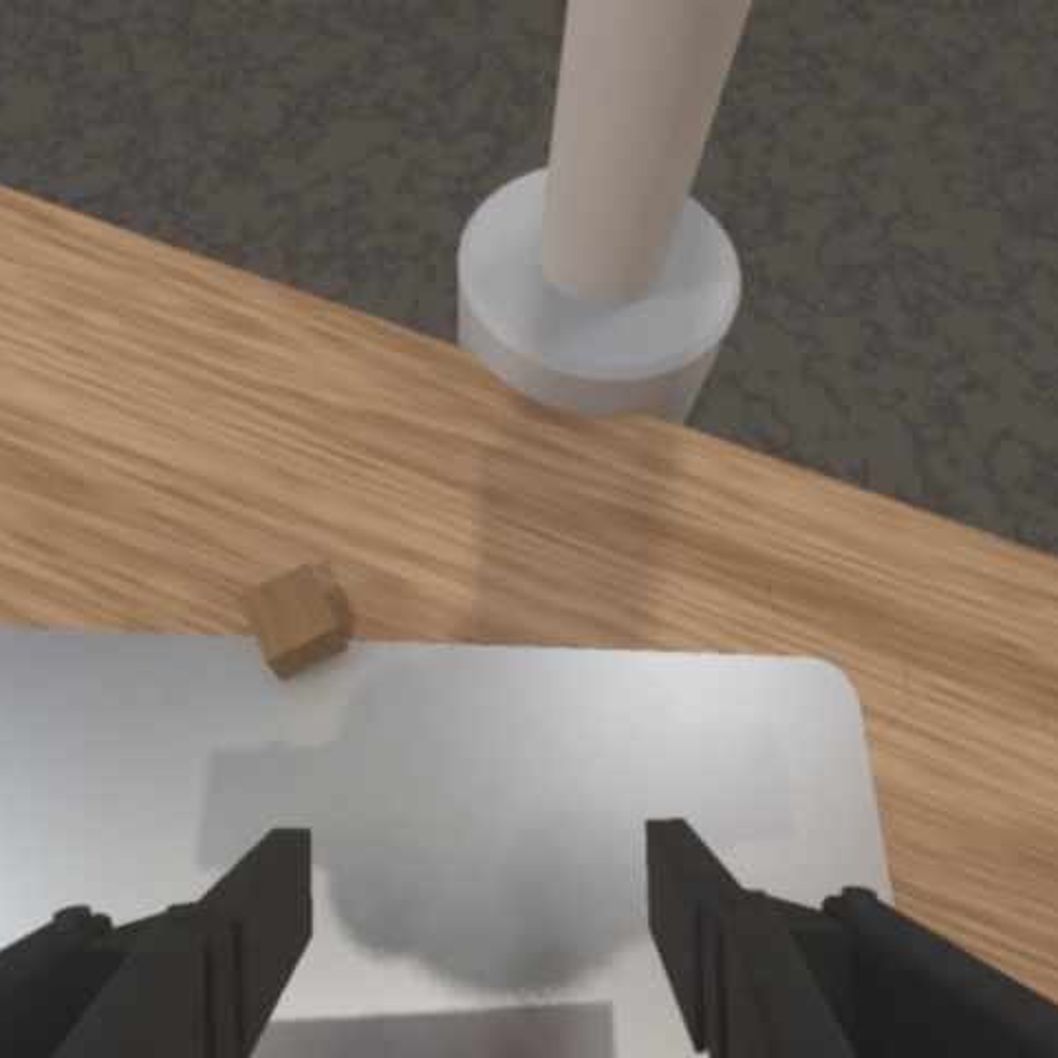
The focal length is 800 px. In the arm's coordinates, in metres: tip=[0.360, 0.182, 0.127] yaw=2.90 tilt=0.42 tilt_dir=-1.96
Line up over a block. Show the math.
Block: pixel (292, 622)
Where the gripper would land: (474, 885)
Offset right in the image ≈ -0.045 m
Offset up in the image ≈ 0.059 m
Image right, in the arm's axes = (cos(yaw), sin(yaw)) = (cos(2.90), sin(2.90)) = (-0.971, 0.239)
Image up, in the arm's axes = (-sin(yaw), cos(yaw)) = (-0.239, -0.971)
Move = offset right × image right + offset up × image up = -0.045 × (-0.971, 0.239) + 0.059 × (-0.239, -0.971) = (0.030, -0.068) m
New position = tip + move = (0.360, 0.182) + (0.030, -0.068) = (0.390, 0.114) m
Distance to move = √(0.030² + (-0.068)²) = 0.074 m
Already lined up (within 0.02 m)? 0.074 ≥ 0.02, so no
